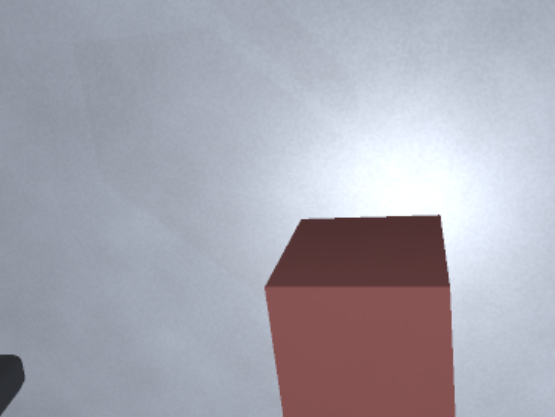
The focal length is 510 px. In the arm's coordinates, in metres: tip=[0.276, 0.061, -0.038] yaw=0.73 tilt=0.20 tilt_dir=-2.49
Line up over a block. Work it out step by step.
Block: pixel (364, 327)
Spot straight below the gripper: (317, 336)
Offset right in the picture ≈ 0.008 m
Offset up in the picture ≈ 0.003 m
Picture right, in the arm's axes = (cos(yaw), sin(yaw)) = (cos(0.73), sin(0.73)) = (0.745, 0.667)
Picture up, in the arm's axes = (-sin(yaw), cos(yaw)) = (-0.667, 0.745)
Move = offset right * picture right + offset up * picture up = 0.008 * (0.745, 0.667) + 0.003 * (-0.667, 0.745) = (0.004, 0.008) m
Target = tip + move = (0.276, 0.061) + (0.004, 0.008) = (0.280, 0.069) m
Length of the move = sqrt(0.004^2 + 0.008^2) = 0.009 m
Already lined up (within 0.02 m)? 0.009 < 0.02, so yes
